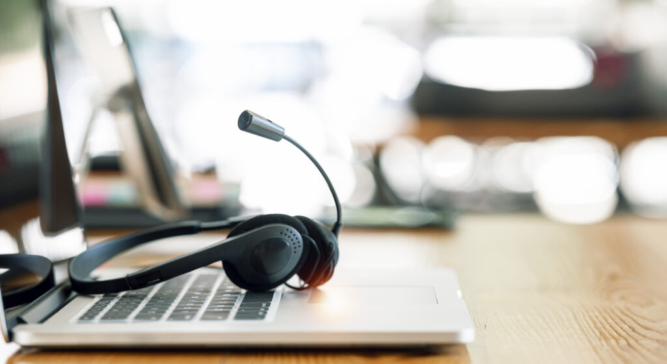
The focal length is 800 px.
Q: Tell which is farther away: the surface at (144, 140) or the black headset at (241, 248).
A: The surface at (144, 140).
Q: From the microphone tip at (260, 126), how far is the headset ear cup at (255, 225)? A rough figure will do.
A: About 5 centimetres.
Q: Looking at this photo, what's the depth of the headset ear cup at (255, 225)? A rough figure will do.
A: About 42 centimetres.
